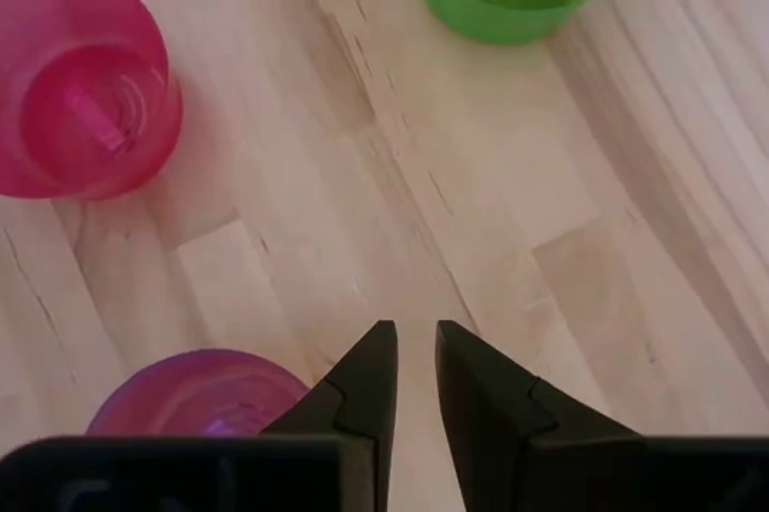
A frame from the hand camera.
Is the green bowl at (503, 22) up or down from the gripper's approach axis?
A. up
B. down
A
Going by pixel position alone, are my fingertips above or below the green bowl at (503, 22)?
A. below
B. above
A
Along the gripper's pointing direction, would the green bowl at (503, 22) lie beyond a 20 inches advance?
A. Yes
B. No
B
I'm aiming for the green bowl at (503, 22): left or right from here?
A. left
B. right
B
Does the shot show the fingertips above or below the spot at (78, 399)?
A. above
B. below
A
